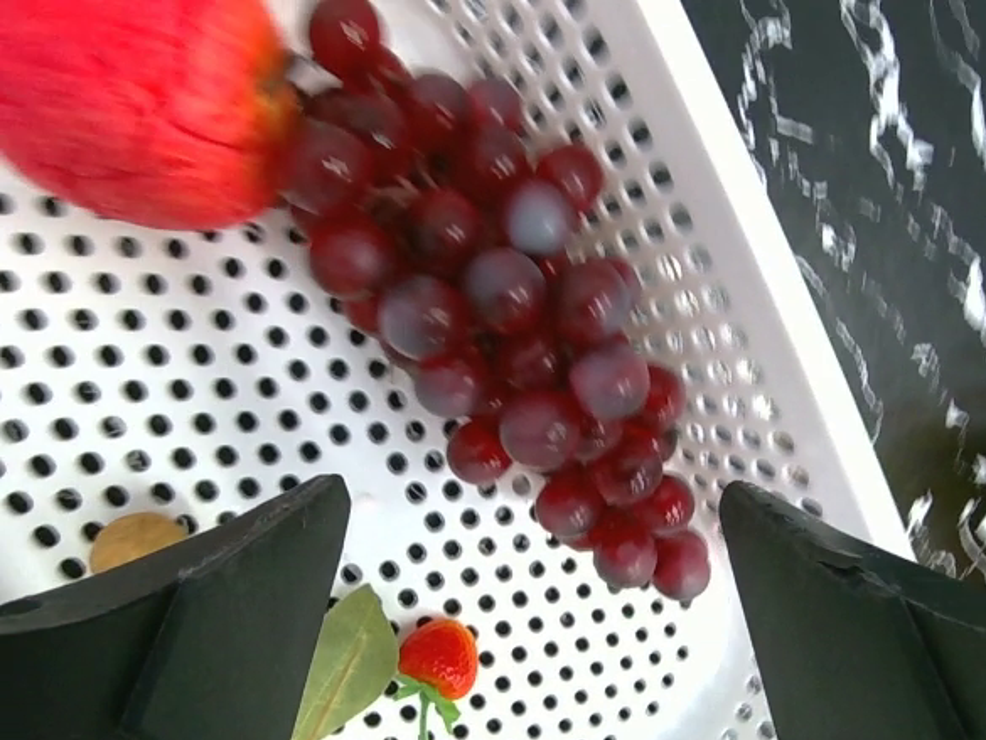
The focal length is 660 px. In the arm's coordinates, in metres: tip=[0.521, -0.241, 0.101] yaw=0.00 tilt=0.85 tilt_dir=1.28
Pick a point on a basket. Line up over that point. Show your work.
Basket: at (186, 378)
Where the gripper would land: (492, 471)
Error right in the image ≈ -0.084 m
Error up in the image ≈ 0.025 m
Image right, in the arm's axes = (cos(yaw), sin(yaw)) = (cos(0.00), sin(0.00)) = (1.000, 0.000)
Image up, in the arm's axes = (-sin(yaw), cos(yaw)) = (0.000, 1.000)
Move = error right × image right + error up × image up = -0.084 × (1.000, 0.000) + 0.025 × (0.000, 1.000) = (-0.084, 0.025) m
Target = tip + move = (0.521, -0.241) + (-0.084, 0.025) = (0.437, -0.216) m
Distance to move = √((-0.084)² + 0.025²) = 0.088 m
Lined up before the move (within 0.02 m)? 0.088 ≥ 0.02, so no
